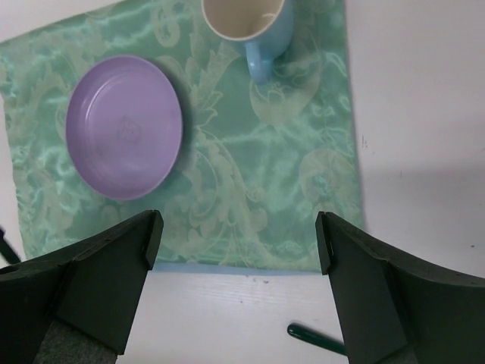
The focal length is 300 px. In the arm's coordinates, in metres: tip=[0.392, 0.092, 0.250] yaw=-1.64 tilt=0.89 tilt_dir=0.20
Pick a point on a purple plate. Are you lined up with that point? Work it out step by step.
Purple plate: pixel (123, 119)
Going straight down, the gripper lands at: (305, 191)
Gap right in the picture ~ -0.260 m
Gap up in the picture ~ 0.101 m
Picture right, in the arm's axes = (cos(yaw), sin(yaw)) = (cos(-1.64), sin(-1.64)) = (-0.069, -0.998)
Picture up, in the arm's axes = (-sin(yaw), cos(yaw)) = (0.998, -0.069)
Move = gap right * picture right + gap up * picture up = -0.260 * (-0.069, -0.998) + 0.101 * (0.998, -0.069) = (0.119, 0.253) m
New position = tip + move = (0.392, 0.092) + (0.119, 0.253) = (0.511, 0.345) m
Length of the move = sqrt(0.119**2 + 0.253**2) = 0.280 m
Lined up (within 0.02 m)? 0.280 >= 0.02, so no
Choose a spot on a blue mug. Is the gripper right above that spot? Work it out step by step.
Blue mug: pixel (271, 32)
Going straight down, the gripper lands at: (305, 191)
Gap right in the picture ~ -0.018 m
Gap up in the picture ~ 0.156 m
Picture right, in the arm's axes = (cos(yaw), sin(yaw)) = (cos(-1.64), sin(-1.64)) = (-0.069, -0.998)
Picture up, in the arm's axes = (-sin(yaw), cos(yaw)) = (0.998, -0.069)
Move = gap right * picture right + gap up * picture up = -0.018 * (-0.069, -0.998) + 0.156 * (0.998, -0.069) = (0.157, 0.007) m
New position = tip + move = (0.392, 0.092) + (0.157, 0.007) = (0.549, 0.099) m
Length of the move = sqrt(0.157**2 + 0.007**2) = 0.157 m
Lined up (within 0.02 m)? 0.157 >= 0.02, so no
